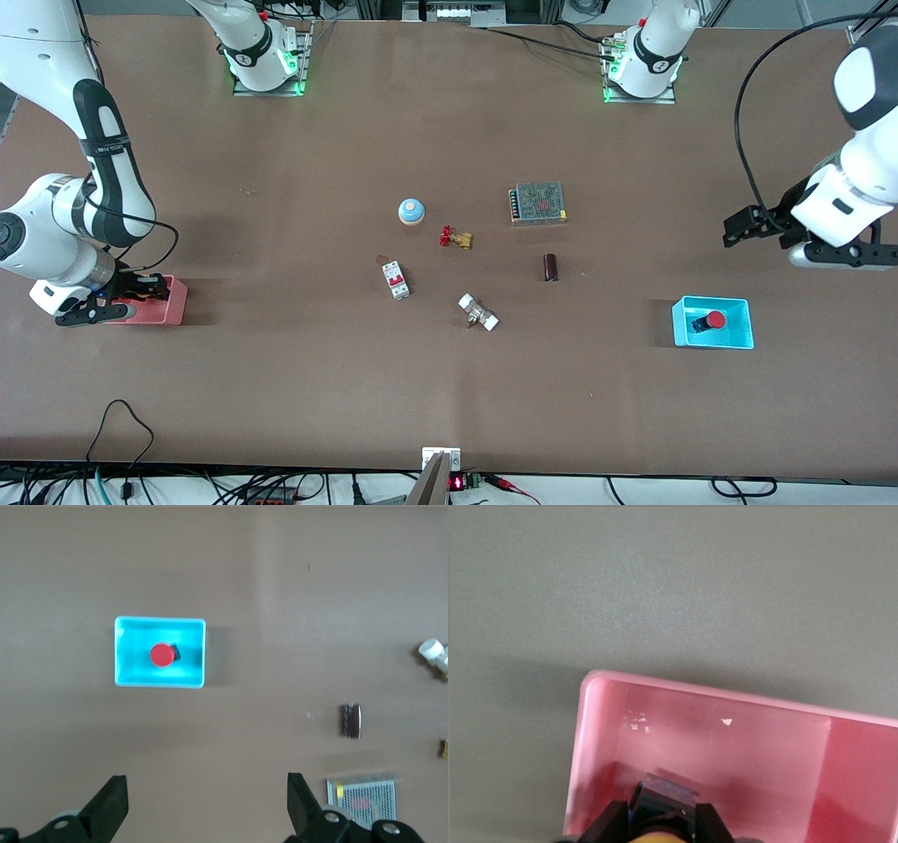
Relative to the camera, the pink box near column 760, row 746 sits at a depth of 22 cm.
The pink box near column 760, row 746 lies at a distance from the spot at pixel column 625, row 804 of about 10 cm.
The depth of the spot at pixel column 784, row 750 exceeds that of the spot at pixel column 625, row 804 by 6 cm.
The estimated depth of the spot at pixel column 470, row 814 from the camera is 22 cm.
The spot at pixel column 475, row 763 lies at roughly 22 cm from the camera.
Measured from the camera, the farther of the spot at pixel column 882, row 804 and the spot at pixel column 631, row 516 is the spot at pixel column 631, row 516.
